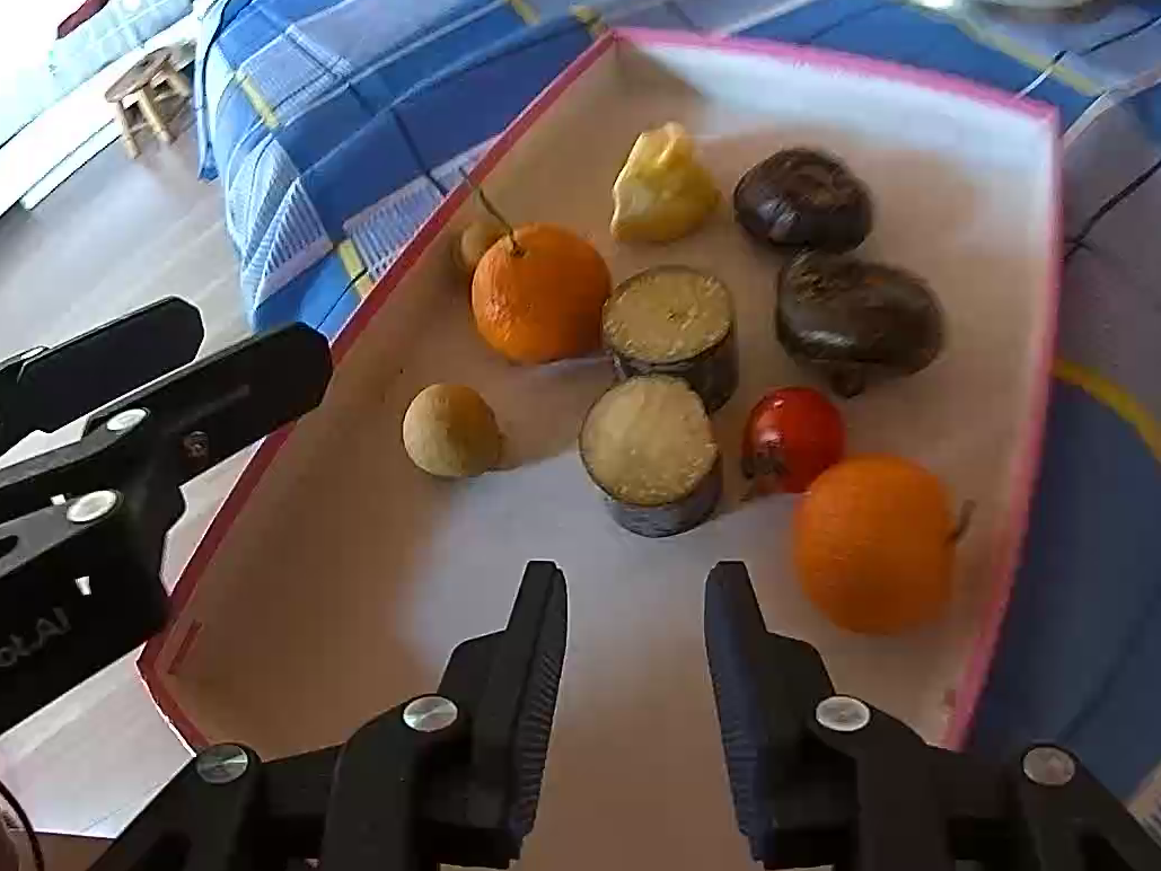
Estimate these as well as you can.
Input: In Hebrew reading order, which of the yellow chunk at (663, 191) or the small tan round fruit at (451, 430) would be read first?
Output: the yellow chunk
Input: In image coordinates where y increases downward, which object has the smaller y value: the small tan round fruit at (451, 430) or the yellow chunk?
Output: the yellow chunk
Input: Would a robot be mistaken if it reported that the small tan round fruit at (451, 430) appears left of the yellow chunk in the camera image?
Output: no
